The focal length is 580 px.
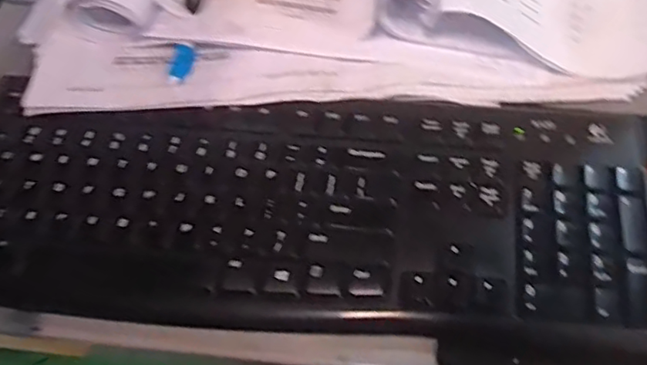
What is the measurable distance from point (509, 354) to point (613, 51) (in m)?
0.226

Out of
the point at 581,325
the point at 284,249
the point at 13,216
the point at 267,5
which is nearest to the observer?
the point at 581,325

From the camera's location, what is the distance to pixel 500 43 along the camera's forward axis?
394 mm

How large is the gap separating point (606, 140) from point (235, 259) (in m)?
0.237

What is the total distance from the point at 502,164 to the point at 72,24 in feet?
1.021

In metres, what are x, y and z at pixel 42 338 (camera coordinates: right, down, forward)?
(-0.160, 0.089, 0.370)

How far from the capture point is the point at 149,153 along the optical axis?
0.386 meters

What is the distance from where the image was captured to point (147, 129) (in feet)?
1.295

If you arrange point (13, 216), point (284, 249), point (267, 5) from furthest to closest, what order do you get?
1. point (267, 5)
2. point (13, 216)
3. point (284, 249)

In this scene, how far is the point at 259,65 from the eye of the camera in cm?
40.4

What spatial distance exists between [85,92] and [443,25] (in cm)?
24.8

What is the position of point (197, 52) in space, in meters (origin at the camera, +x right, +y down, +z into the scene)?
(-0.088, -0.093, 0.417)

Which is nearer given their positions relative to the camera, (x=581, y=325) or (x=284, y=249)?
(x=581, y=325)

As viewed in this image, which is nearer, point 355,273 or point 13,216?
point 355,273

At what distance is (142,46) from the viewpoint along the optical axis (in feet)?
1.378

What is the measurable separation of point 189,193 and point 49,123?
11.6cm

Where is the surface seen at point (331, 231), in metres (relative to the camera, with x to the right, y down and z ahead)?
(0.006, 0.028, 0.342)

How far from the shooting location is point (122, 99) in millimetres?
407

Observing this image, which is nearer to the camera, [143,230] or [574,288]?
[574,288]

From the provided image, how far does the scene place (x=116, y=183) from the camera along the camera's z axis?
38.0 cm

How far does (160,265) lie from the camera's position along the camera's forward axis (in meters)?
0.352

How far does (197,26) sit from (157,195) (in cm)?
13.1

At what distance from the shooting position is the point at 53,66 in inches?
16.51
